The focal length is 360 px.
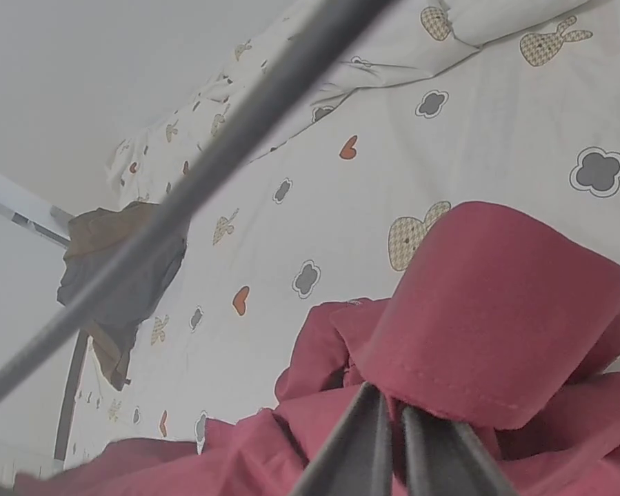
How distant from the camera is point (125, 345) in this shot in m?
0.852

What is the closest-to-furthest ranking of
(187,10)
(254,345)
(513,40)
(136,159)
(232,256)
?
(513,40) < (254,345) < (232,256) < (187,10) < (136,159)

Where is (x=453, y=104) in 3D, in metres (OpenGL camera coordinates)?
(0.163, 0.166, -0.369)

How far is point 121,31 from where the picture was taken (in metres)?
1.053

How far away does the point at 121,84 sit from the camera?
4.094 feet

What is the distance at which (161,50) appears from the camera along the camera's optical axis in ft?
3.630

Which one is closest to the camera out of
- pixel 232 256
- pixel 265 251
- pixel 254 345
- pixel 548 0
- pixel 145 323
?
pixel 548 0

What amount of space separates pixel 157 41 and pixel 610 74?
50.65 inches

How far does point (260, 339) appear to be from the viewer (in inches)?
18.63

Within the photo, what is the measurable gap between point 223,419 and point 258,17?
104.0cm

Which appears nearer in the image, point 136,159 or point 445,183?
point 445,183

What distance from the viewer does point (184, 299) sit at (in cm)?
71.3

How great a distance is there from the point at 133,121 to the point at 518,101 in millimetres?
1504

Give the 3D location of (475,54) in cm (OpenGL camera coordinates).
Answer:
(19.9, 24.1, -37.0)

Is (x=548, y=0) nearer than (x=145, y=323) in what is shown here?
Yes

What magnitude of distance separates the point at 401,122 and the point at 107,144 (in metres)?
1.561

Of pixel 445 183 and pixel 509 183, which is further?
pixel 445 183

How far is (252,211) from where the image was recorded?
643 mm

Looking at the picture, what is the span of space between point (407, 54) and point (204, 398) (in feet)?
1.823

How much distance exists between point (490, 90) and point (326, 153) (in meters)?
0.267

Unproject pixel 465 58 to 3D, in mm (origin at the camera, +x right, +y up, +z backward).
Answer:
(189, 240, -382)

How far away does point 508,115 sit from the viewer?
0.303m

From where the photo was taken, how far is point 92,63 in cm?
117.6
